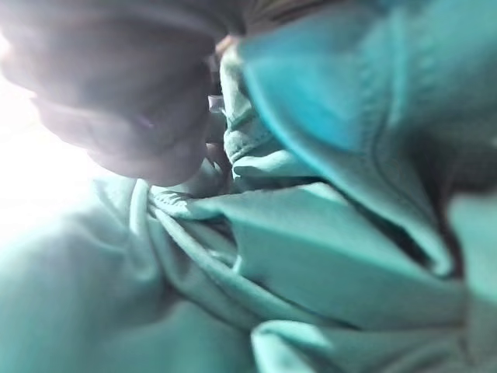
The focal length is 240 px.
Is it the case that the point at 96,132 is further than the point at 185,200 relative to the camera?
No

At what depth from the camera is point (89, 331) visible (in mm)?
70

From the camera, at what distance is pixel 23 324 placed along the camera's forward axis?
0.07 meters

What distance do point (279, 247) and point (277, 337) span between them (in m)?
0.02

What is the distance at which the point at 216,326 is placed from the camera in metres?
0.07

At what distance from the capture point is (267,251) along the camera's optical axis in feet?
0.23

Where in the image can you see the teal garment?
(311, 257)

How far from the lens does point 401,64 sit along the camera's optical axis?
0.04 m

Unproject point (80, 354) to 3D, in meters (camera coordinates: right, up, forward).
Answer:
(-0.042, -0.042, 0.066)

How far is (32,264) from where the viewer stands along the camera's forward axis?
0.08 meters

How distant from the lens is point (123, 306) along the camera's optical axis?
3.01 inches

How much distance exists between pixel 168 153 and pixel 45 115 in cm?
3.0

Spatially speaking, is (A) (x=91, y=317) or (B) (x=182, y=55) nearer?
(B) (x=182, y=55)

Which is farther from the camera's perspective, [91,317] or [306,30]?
[91,317]

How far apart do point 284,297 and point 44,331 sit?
0.07 m

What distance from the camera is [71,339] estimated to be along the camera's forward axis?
6.8cm

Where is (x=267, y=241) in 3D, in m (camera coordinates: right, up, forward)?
(0.009, -0.012, 0.068)

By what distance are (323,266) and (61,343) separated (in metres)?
0.07
